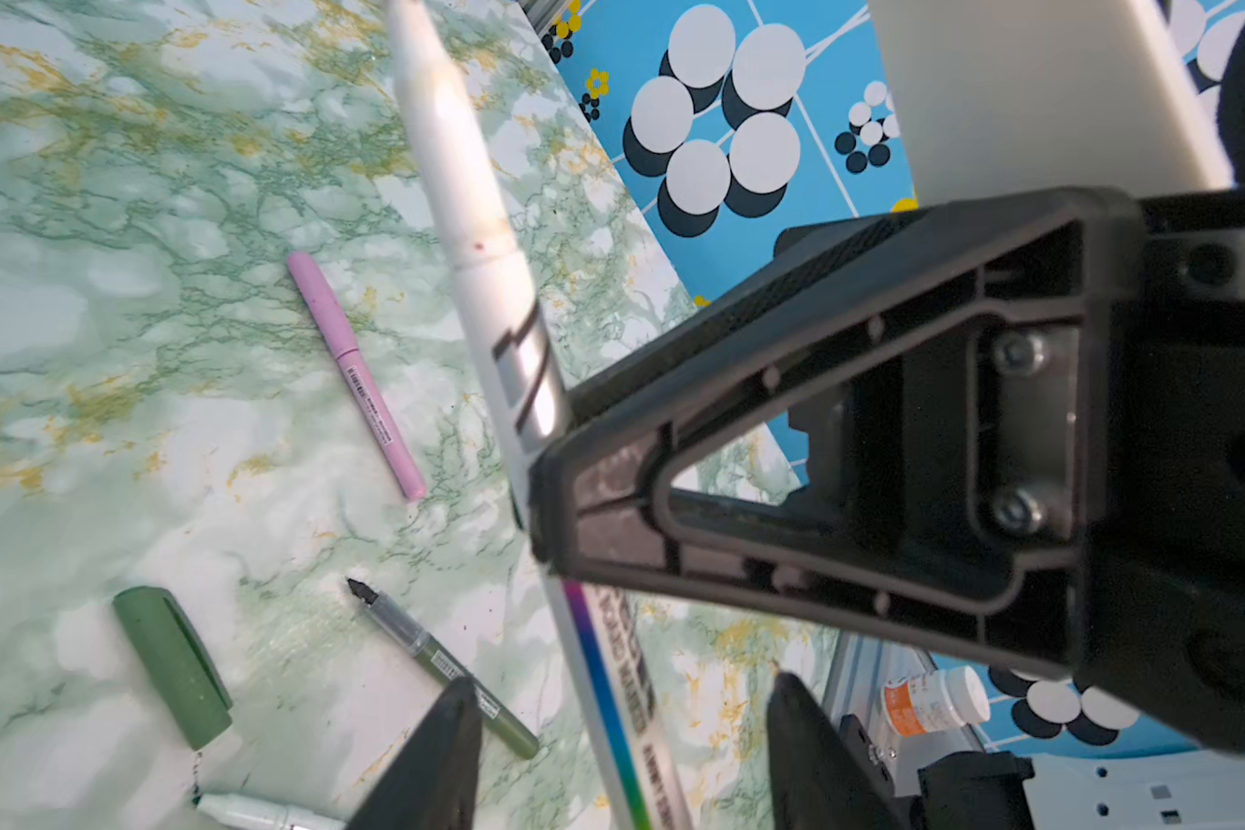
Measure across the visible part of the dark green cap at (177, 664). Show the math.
True span ≈ 5.7 cm
Opposite edges: (135, 586), (217, 736)
Span in pixels = √((217 − 135)² + (736 − 586)²) = 171 px
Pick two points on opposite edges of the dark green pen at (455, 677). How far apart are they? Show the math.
True span ≈ 12.2 cm
Opposite edges: (351, 578), (535, 754)
Span in pixels = √((535 − 351)² + (754 − 578)²) = 255 px
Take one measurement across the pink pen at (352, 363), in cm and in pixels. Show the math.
True span ≈ 13.8 cm
Opposite edges: (297, 253), (420, 499)
Span in pixels = √((420 − 297)² + (499 − 253)²) = 275 px
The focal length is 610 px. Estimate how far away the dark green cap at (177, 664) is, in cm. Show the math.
Distance = focal length × true span / span in pixels = 610 × 5.7 / 171 = 20.3 cm
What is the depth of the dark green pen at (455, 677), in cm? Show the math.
Distance = focal length × true span / span in pixels = 610 × 12.2 / 255 = 29.2 cm
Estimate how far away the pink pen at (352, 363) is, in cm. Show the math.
Distance = focal length × true span / span in pixels = 610 × 13.8 / 275 = 30.6 cm
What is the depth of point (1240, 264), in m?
0.08
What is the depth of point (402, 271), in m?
0.39
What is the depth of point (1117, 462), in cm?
8.7
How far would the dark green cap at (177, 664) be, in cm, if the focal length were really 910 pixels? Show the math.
Distance = focal length × true span / span in pixels = 910 × 5.7 / 171 = 30.3 cm
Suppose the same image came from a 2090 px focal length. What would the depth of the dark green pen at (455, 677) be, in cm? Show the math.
Distance = focal length × true span / span in pixels = 2090 × 12.2 / 255 = 100.0 cm
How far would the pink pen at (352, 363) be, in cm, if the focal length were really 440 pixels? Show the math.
Distance = focal length × true span / span in pixels = 440 × 13.8 / 275 = 22.1 cm
